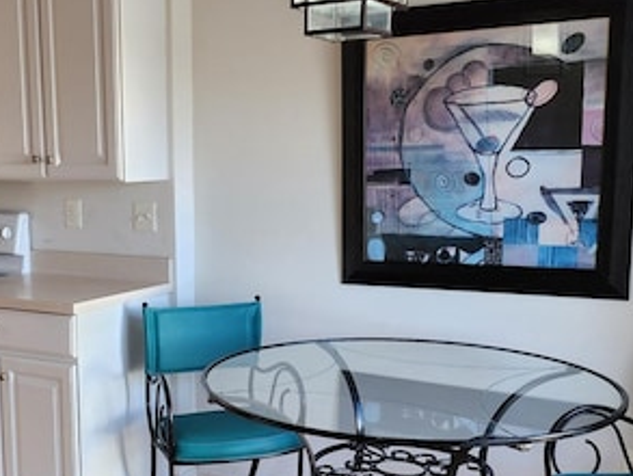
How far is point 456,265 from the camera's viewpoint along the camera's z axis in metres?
3.12

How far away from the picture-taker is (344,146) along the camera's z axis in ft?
10.7

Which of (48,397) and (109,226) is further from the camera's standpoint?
(109,226)

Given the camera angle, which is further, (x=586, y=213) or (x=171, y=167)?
(x=171, y=167)

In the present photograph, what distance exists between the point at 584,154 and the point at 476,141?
1.09ft

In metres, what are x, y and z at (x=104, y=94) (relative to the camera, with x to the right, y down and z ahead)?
(-0.76, -0.51, 3.20)

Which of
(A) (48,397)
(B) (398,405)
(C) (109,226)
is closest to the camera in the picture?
(B) (398,405)

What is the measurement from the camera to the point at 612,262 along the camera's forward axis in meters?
2.89

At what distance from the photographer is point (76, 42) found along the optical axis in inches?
126

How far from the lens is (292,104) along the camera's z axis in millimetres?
3359

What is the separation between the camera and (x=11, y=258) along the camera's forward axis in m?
3.72

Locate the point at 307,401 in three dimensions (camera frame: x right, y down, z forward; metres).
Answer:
(-0.03, 0.45, 2.51)

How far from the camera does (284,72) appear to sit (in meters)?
3.36

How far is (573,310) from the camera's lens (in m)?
2.98

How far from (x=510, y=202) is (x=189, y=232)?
1242mm

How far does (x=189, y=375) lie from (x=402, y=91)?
1.38 metres

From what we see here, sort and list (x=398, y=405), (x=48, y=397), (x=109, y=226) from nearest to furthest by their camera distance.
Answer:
1. (x=398, y=405)
2. (x=48, y=397)
3. (x=109, y=226)

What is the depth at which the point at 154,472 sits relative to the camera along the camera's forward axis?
328 cm

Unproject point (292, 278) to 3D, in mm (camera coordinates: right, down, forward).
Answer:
(-93, 152, 3421)

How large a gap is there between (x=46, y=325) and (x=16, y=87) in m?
0.96

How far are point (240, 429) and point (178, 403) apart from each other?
70 cm

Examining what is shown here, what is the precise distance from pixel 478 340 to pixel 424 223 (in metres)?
0.43
